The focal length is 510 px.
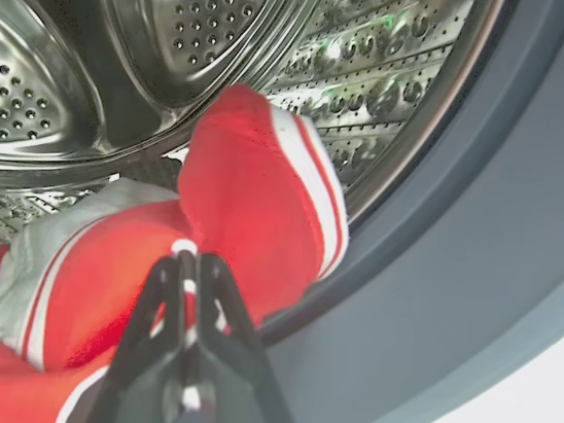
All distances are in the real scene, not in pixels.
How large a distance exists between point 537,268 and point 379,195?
0.082 meters

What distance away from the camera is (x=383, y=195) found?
0.254 meters

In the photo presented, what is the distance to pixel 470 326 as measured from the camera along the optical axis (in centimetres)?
20.0

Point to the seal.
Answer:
[470, 223]

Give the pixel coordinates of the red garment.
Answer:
[254, 182]

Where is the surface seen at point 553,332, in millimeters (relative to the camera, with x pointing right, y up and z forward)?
(88, -40, 178)

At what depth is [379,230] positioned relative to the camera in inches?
9.83

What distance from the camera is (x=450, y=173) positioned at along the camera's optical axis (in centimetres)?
22.7

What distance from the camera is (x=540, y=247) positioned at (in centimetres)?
19.0

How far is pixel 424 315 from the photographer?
0.702 ft

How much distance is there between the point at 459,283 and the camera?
21.0 centimetres

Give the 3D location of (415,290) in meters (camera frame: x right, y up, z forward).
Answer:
(0.054, -0.034, 0.222)

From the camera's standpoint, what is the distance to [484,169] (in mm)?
216
